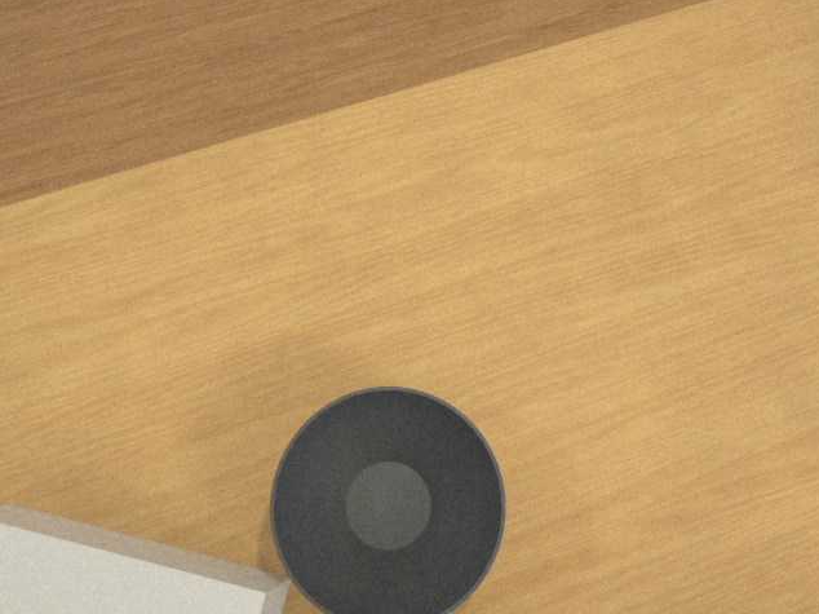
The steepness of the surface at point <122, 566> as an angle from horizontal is 0 deg.
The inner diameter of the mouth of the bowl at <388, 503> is 9.7 centimetres.
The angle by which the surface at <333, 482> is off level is 48 deg.
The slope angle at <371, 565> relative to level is 48 deg.
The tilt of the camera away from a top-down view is 17 deg.
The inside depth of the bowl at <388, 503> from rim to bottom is 4.0 centimetres.
